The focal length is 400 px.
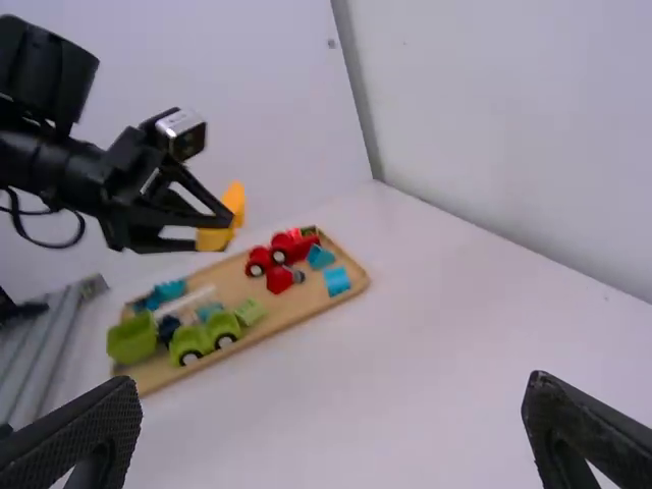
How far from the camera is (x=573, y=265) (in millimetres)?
521

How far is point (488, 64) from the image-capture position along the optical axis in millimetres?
523

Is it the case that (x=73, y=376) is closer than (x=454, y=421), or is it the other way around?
(x=454, y=421)

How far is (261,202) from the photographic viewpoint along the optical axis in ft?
2.81

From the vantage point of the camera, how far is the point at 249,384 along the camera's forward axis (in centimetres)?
47.0

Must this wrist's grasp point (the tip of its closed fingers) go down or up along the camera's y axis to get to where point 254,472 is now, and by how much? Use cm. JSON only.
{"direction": "down", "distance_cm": 17.3}

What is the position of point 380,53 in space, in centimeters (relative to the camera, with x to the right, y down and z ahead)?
(10.0, -36.9, 75.0)

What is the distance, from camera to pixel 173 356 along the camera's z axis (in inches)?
20.14

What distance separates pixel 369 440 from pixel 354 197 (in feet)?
1.97

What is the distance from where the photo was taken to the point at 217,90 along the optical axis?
74.8 cm

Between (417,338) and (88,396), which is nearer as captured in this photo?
(88,396)

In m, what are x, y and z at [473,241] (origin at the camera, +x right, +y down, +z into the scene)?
(0.222, -0.011, 0.606)

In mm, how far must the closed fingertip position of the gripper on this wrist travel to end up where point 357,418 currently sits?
324

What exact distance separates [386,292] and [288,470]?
26.6 centimetres

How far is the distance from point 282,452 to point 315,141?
64.1 cm

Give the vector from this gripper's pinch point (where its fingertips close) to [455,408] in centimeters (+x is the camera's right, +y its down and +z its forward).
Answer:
(11.9, 11.3, 27.5)

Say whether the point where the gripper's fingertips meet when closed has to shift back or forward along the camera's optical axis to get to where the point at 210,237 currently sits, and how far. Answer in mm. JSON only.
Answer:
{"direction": "forward", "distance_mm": 258}

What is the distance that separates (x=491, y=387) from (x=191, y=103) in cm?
67.8

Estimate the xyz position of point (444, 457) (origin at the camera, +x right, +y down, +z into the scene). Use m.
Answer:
(0.098, 0.175, 0.332)

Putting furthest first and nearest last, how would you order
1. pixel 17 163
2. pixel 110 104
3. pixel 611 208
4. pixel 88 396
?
1. pixel 110 104
2. pixel 611 208
3. pixel 17 163
4. pixel 88 396

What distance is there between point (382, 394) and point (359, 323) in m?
0.12

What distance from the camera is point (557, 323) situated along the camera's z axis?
1.391 ft

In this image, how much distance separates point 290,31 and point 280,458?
0.73m

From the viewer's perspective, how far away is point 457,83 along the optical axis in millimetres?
589

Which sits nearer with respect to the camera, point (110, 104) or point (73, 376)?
point (73, 376)

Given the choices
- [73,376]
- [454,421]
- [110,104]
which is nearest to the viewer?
[454,421]

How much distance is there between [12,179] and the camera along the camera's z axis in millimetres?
310
